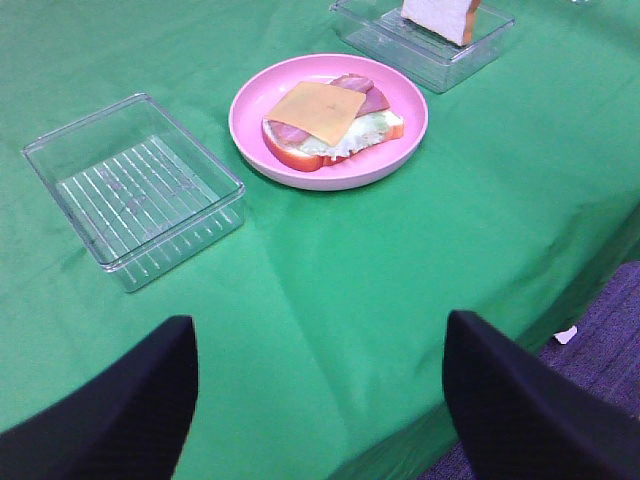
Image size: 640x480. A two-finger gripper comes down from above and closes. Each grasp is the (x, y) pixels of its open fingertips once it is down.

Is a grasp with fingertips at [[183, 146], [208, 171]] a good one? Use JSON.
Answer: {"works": false, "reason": "too_narrow"}

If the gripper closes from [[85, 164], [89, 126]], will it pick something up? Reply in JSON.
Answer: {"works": false, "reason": "off_balance"}

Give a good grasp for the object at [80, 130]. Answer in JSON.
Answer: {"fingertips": [[174, 169], [216, 148]]}

